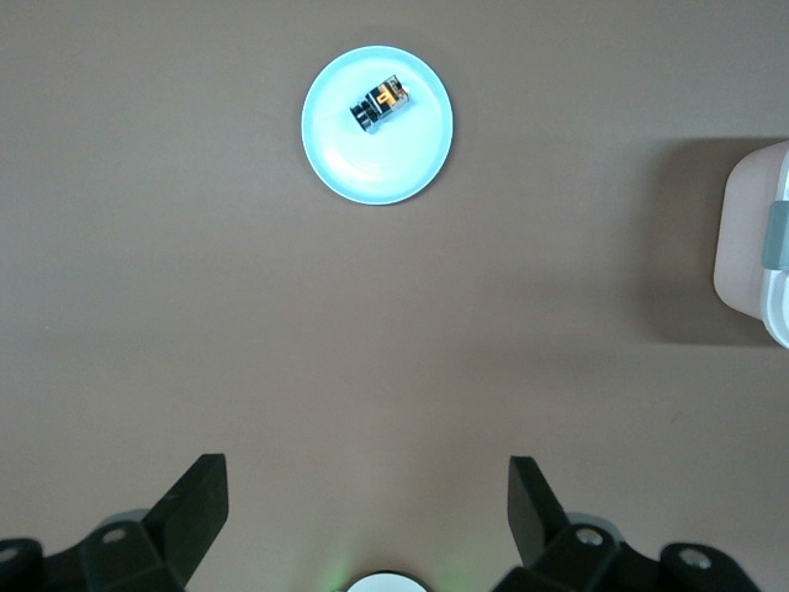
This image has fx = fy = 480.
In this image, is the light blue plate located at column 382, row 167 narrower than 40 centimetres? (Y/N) Y
